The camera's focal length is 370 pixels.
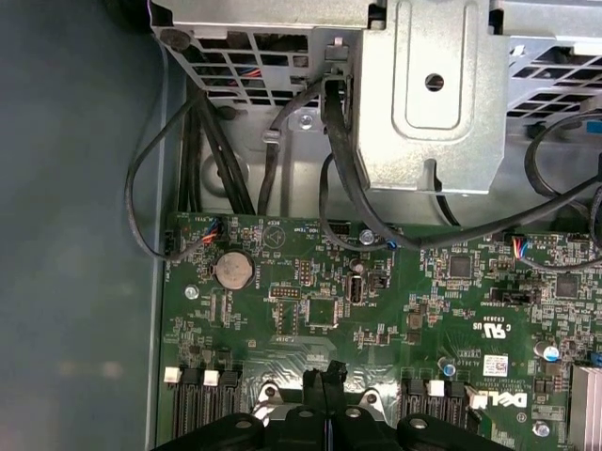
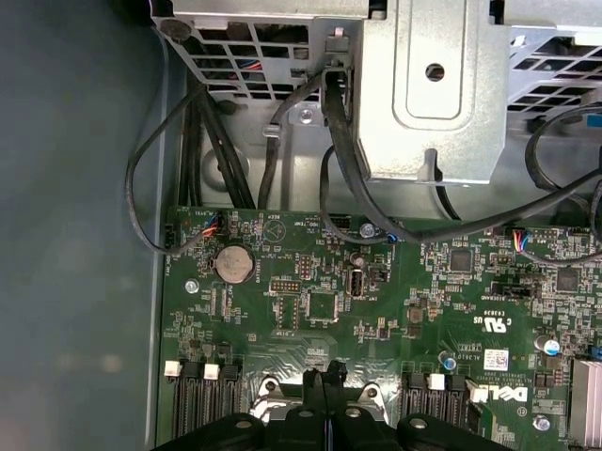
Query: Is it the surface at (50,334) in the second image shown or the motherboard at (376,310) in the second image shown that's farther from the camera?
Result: My answer is the motherboard at (376,310) in the second image shown.
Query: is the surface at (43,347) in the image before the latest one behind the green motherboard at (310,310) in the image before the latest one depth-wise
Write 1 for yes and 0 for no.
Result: 0
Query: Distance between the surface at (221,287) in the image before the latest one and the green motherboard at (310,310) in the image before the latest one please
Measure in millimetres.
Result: It's about 51 mm.
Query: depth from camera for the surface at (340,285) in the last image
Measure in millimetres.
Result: Roughly 205 mm.
